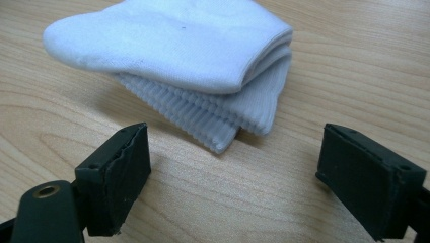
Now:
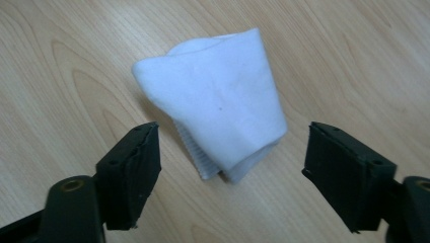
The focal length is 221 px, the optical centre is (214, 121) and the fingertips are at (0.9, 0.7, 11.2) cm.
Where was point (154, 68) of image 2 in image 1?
[71, 26]
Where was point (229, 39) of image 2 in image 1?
out of view
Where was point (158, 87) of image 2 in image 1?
[83, 41]
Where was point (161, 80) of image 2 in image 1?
[87, 33]
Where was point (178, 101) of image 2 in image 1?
[120, 43]
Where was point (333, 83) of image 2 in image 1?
out of view
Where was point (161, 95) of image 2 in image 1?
[92, 47]
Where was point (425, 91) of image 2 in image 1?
out of view
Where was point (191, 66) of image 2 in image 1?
[124, 10]
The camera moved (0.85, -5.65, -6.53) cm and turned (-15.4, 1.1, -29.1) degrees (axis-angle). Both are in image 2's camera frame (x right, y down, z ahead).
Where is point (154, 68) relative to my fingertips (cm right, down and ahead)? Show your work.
Same point in image 1: (71, 26)
Lens distortion: small
Corrected for the turn = (71, 26) rotated by (15.4, -1.1, 29.1) degrees = (129, -135)
Disparity in y = -135 − 68 = -203 px
Pixels from centre = -135 − 121 = -256 px
Depth = (focal length × move down − pixels from centre × move ahead) ÷ disparity = (221 × (-5.65) − (-256) × (-6.53)) ÷ (-203) = (-1248.65 − 1671.68) ÷ (-203) = -2920.33 ÷ (-203) = 14.4 cm
Right of the camera = (x − centre x) × depth ÷ focal length = (154 − 214) × 14.4 ÷ 221 = -3.9 cm
Down from the camera = (y − centre y) × depth ÷ focal length = (68 − 121) × 14.4 ÷ 221 = -3.5 cm
Offset = (right, down, depth) − fingertips = (-3.9, -3.5, 14.4) − (0.9, 0.7, 11.2) = (-4.8, -4.2, 3.2) cm
Between the fingers? no
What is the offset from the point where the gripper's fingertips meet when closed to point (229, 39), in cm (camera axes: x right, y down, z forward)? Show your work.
Same point in image 1: out of view, so can't triangulate
Estimated depth ≈ 16.3 cm
Right of the camera = (x − centre x) × depth ÷ focal length = (229 − 214) × 16.3 ÷ 221 = 1.1 cm
Down from the camera = (y − centre y) × depth ÷ focal length = (39 − 121) × 16.3 ÷ 221 = -6.0 cm
Offset = (right, down, depth) − fingertips = (1.1, -6.0, 16.3) − (0.9, 0.7, 11.2) = (0.2, -6.7, 5.1) cm
Between the fingers? no
